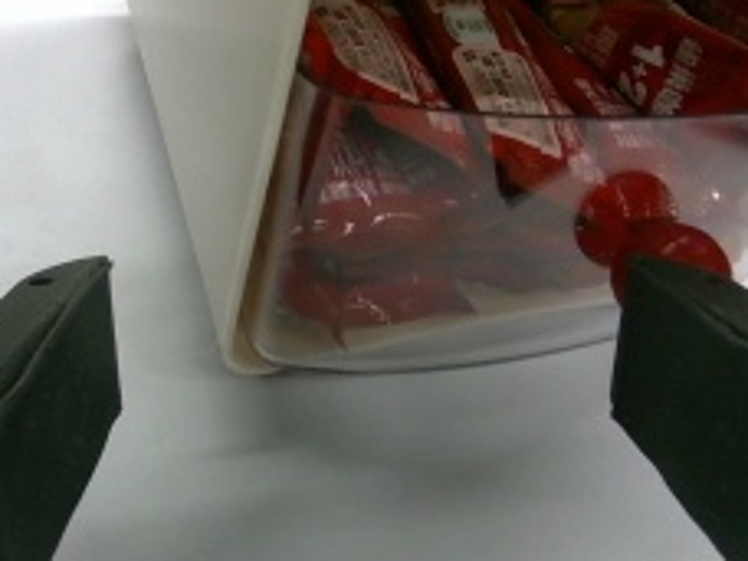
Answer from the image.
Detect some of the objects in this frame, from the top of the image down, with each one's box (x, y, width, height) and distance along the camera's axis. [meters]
1. red snack packet: [361, 121, 144, 118]; 0.114 m
2. red snack packet: [289, 125, 164, 134]; 0.109 m
3. red snack packet: [282, 253, 190, 85]; 0.115 m

